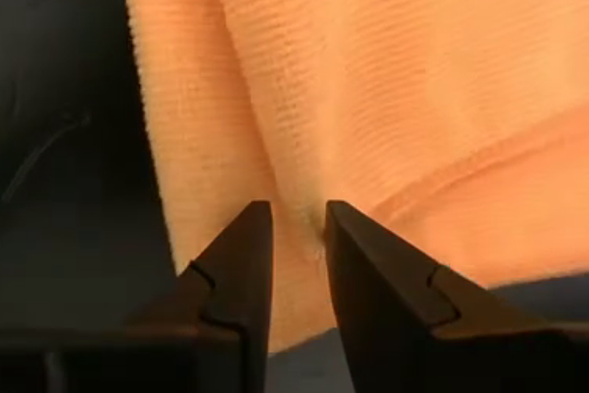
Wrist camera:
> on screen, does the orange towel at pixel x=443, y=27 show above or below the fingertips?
In the shot, the orange towel at pixel x=443, y=27 is above the fingertips.
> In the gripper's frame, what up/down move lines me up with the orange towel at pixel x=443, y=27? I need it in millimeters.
It's 40 millimeters up.
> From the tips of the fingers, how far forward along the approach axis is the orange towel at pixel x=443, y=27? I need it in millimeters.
About 23 millimeters, forward only.
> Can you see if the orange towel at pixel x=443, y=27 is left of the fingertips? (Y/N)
N
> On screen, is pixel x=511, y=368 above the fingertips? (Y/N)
N.
